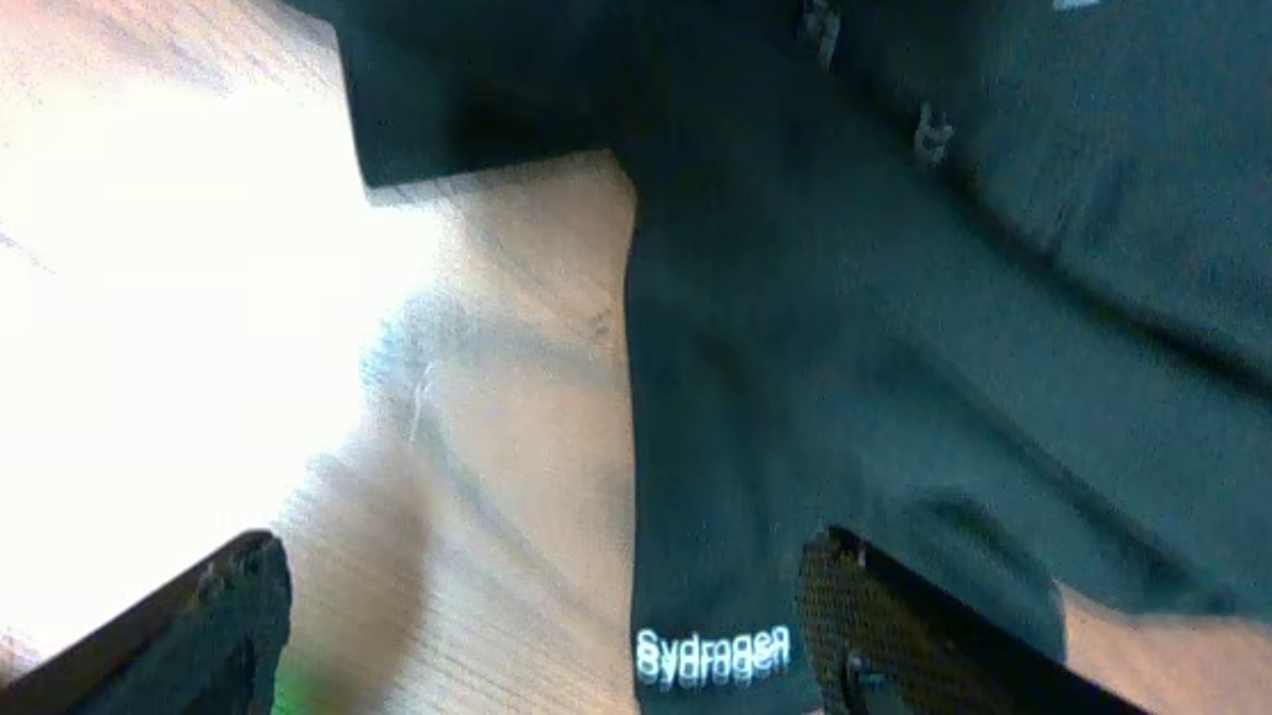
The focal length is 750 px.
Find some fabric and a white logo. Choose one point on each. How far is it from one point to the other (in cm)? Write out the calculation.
Fabric: pixel (948, 325), depth ~ 22.3 cm
White logo: pixel (695, 661), depth ~ 25.3 cm
Gap across the image ~ 13.5 cm
Depth gap = 25.3 - 22.3 = 3.0 cm
Straight-line distance = sqrt(gap across the image**2 + depth gap**2) = sqrt(13.5**2 + 3.0**2) = 13.8 cm
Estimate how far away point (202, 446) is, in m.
0.210
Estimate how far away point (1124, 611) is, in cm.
26.8
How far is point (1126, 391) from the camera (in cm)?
23.5
